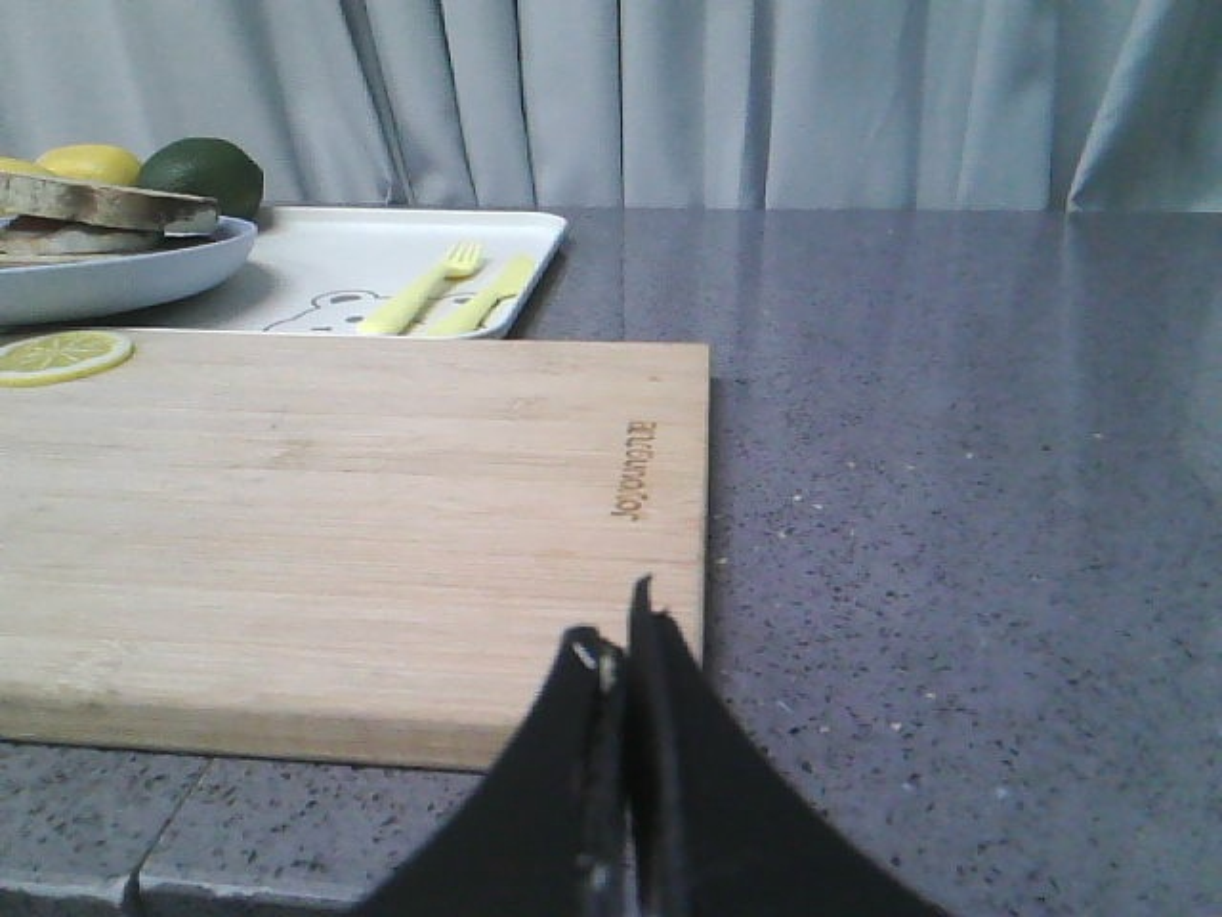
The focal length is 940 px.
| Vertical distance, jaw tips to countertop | 8cm. |
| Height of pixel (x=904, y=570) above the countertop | 0cm. |
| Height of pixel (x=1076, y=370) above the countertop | 0cm. |
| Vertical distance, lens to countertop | 16cm. |
